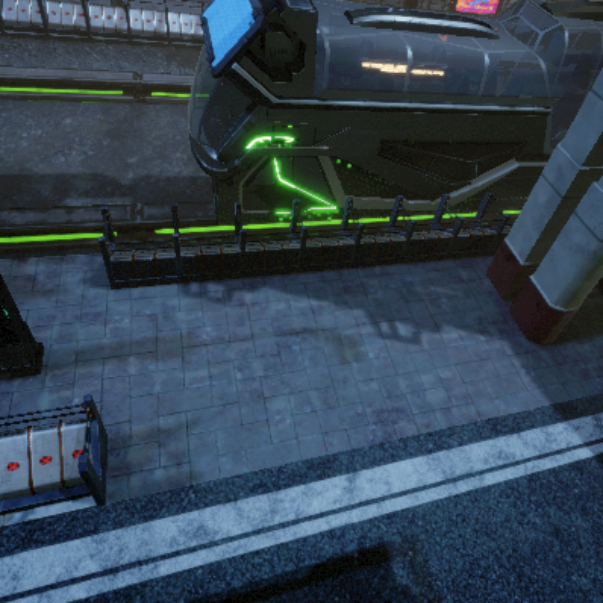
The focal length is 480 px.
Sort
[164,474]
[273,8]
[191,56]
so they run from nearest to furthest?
1. [164,474]
2. [273,8]
3. [191,56]

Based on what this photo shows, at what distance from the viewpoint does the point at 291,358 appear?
9198 millimetres

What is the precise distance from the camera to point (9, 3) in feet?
51.9

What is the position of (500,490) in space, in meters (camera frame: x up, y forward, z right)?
(-3.09, 7.91, 3.33)

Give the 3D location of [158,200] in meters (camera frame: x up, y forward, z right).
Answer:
(2.72, 13.23, -3.68)

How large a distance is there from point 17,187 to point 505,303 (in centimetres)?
1229

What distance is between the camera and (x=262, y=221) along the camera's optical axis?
11841 millimetres

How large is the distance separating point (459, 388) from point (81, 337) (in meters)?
6.89

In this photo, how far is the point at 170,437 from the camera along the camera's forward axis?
26.6ft

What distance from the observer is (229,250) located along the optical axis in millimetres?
9777

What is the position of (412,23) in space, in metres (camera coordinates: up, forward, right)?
(5.64, 9.18, 2.26)

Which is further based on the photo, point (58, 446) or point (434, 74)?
point (434, 74)

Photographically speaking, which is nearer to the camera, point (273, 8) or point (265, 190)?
point (273, 8)

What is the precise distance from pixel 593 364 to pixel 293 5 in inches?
363

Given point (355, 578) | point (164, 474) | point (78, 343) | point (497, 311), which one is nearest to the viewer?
point (355, 578)

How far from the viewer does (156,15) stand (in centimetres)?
1667

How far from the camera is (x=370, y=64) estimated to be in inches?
346

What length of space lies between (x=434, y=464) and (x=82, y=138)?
13.0m

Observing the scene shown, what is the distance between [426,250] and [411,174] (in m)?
1.80

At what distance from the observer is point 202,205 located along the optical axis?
12200mm

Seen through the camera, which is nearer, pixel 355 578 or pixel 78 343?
pixel 355 578

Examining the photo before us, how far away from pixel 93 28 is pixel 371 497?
16.8 meters

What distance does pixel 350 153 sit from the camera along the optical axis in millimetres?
10044
